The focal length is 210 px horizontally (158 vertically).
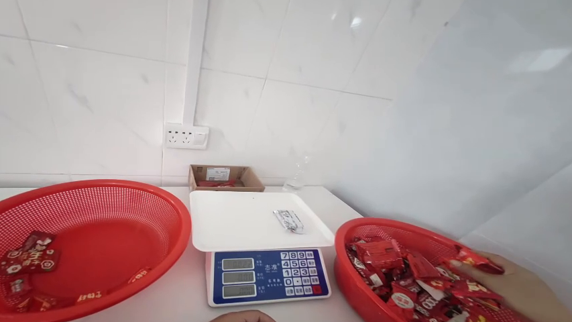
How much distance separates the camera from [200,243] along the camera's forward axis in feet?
1.10

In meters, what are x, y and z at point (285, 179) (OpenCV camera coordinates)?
(-0.006, 0.090, 0.786)

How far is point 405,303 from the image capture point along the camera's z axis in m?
0.42

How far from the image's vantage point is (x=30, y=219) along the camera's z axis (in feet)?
0.98

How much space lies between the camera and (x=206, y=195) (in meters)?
0.48

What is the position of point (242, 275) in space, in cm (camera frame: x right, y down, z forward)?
(-7.4, 27.3, 35.2)

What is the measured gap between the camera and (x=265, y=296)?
13.77 inches

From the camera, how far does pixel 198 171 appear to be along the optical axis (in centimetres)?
63.9

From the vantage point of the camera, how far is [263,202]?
1.709 feet

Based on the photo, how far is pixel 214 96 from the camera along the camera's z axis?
0.54 meters

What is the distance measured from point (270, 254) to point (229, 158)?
1.305 ft

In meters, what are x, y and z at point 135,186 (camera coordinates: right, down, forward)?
(-0.323, 0.070, 0.394)

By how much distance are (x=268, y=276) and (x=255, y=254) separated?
0.177 feet

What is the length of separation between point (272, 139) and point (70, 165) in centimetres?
59.6

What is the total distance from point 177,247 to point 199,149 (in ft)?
1.28

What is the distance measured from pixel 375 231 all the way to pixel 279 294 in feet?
1.08

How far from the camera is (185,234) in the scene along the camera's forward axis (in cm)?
32.1

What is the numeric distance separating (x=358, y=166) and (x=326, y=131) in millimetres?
204
